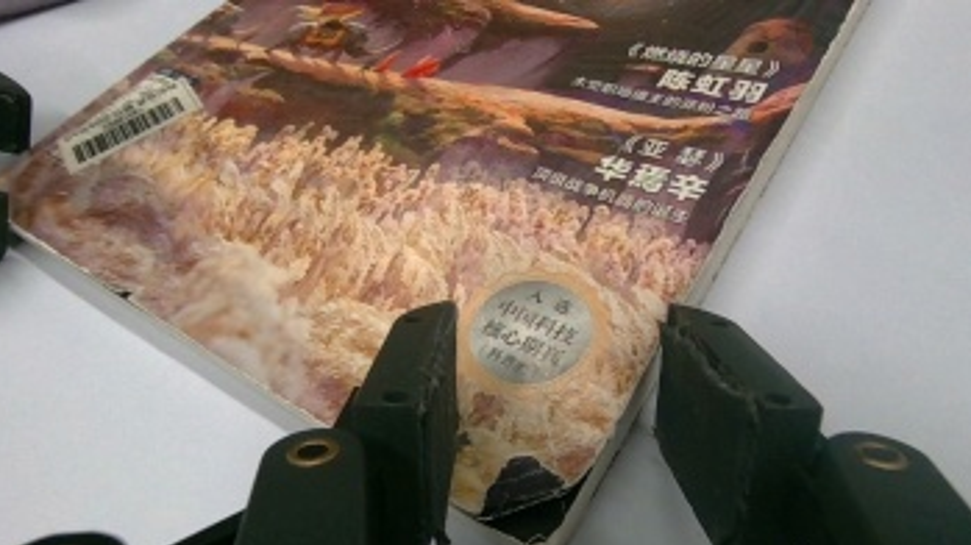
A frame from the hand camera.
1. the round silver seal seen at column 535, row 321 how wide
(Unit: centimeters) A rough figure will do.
Roughly 2 cm
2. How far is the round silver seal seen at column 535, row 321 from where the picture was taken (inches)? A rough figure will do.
Roughly 5 in
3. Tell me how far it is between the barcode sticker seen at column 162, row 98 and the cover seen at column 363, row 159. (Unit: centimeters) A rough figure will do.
Roughly 7 cm
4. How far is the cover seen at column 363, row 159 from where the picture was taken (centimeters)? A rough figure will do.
Roughly 15 cm
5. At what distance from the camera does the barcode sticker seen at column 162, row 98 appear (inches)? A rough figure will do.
Roughly 7 in
